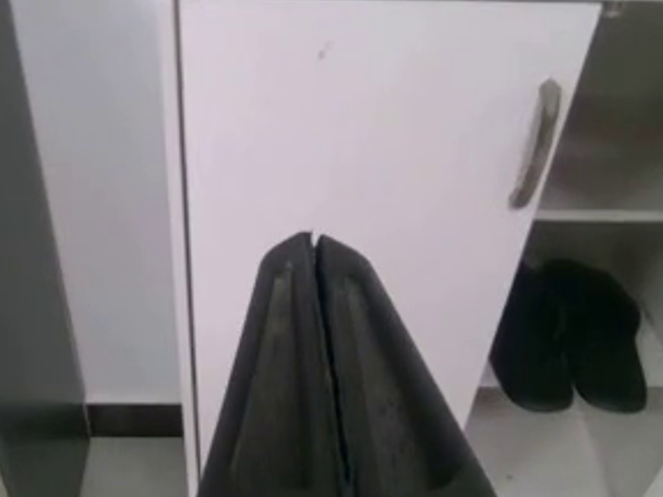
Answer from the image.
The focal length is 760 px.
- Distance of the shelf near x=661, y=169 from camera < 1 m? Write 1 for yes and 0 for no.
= 1
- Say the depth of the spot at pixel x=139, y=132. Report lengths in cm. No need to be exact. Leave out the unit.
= 88
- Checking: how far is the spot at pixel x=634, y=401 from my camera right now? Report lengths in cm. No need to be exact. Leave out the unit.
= 84
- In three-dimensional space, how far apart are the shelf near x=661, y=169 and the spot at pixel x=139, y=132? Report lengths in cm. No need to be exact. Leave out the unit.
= 55
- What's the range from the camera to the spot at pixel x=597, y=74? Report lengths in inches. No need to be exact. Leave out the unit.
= 35
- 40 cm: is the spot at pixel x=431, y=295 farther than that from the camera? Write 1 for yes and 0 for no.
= 1
